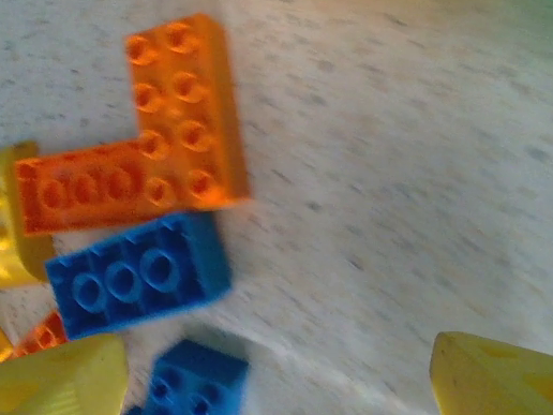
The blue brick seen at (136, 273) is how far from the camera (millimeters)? Roughly 146 mm.
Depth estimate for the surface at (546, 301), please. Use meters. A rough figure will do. It's 0.13 m away.
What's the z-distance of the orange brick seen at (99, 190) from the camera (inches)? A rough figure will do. Around 6 in.
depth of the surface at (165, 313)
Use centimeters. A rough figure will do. 14 cm from the camera.
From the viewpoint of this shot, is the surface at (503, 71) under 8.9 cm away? No
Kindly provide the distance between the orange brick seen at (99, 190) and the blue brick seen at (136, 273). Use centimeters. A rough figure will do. Close to 4 cm.
